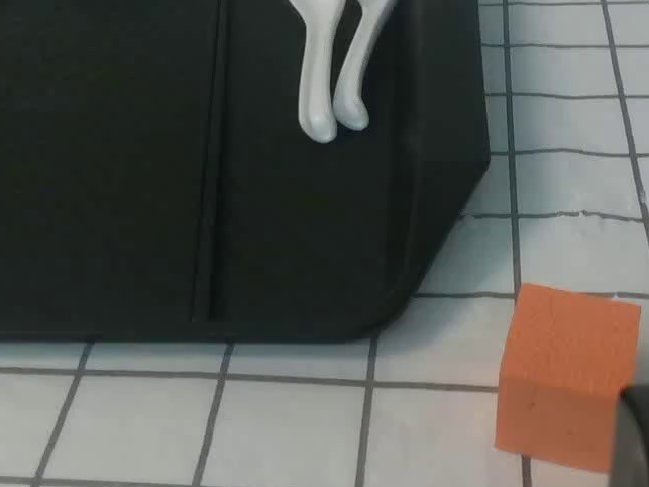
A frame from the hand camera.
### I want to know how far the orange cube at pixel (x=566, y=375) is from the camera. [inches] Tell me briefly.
The orange cube at pixel (x=566, y=375) lies at roughly 9.0 in from the camera.

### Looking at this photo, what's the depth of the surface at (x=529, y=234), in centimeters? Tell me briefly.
Looking through the camera, the surface at (x=529, y=234) is about 31.8 cm away.

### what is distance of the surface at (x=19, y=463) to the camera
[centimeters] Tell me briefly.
The surface at (x=19, y=463) lies at roughly 26.6 cm from the camera.

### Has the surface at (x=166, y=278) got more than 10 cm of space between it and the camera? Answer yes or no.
Yes.

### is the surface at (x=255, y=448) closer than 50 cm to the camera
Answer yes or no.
Yes.

